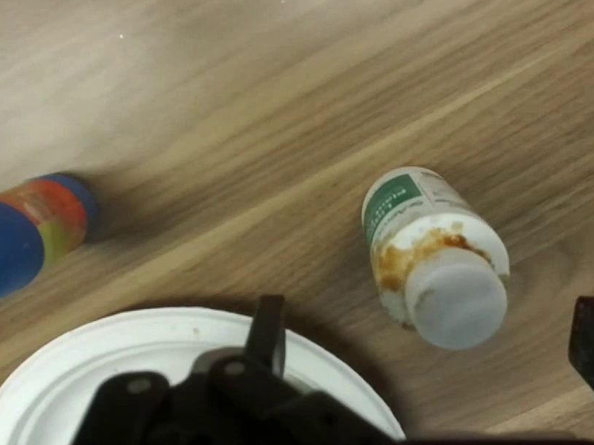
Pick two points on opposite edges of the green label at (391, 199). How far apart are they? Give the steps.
Real size ≈ 2.6 cm
Edge pixels: (364, 227), (412, 179)
Apparent size = √((412 − 364)² + (227 − 179)²) = 68 px
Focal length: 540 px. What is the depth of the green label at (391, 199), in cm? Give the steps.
Distance from the camera = focal length × real size / apparent size = 540 × 2.6 / 68 = 20.6 cm
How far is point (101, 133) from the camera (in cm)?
22.7
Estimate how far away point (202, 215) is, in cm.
23.9
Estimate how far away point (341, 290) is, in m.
0.250
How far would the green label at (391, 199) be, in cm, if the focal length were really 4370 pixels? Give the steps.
Distance from the camera = focal length × real size / apparent size = 4370 × 2.6 / 68 = 167.1 cm
